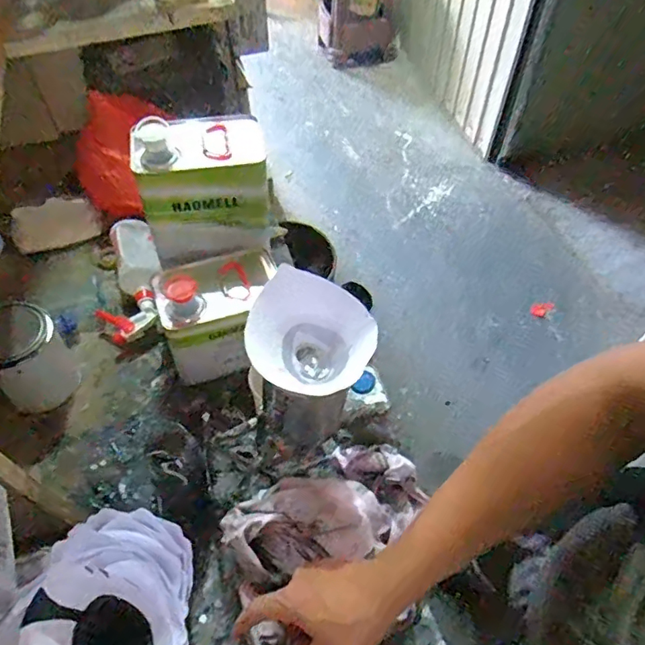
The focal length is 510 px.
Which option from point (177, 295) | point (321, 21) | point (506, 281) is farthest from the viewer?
point (321, 21)

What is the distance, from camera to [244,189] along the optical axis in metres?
0.695

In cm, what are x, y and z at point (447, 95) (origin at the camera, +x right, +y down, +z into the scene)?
(54.3, -99.3, 228.6)

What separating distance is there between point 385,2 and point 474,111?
0.699 m

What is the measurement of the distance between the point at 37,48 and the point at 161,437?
2.151ft

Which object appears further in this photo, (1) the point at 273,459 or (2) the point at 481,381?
(2) the point at 481,381

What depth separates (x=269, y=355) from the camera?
46.7 cm

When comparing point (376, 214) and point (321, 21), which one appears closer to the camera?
point (376, 214)

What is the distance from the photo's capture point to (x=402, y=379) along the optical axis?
5.081 ft

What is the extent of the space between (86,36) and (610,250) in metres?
1.737

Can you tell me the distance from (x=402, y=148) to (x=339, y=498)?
6.264 ft

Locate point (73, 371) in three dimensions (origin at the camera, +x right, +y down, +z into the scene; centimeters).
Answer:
(-37.4, 7.3, 76.0)

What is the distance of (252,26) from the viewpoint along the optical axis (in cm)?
113.7

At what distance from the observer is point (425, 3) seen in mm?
2157

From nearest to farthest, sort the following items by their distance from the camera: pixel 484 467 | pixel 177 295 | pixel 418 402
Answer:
pixel 484 467 < pixel 177 295 < pixel 418 402

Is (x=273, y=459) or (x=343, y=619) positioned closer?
(x=343, y=619)

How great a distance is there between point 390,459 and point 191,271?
37.1 centimetres

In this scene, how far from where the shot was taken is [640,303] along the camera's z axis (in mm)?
1701

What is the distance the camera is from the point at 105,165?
2.964ft

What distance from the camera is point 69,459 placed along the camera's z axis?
689 millimetres

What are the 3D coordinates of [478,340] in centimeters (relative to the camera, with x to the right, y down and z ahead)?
(49.7, 6.0, 166.1)

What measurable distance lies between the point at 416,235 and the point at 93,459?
1542 millimetres

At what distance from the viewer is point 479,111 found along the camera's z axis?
2.043m
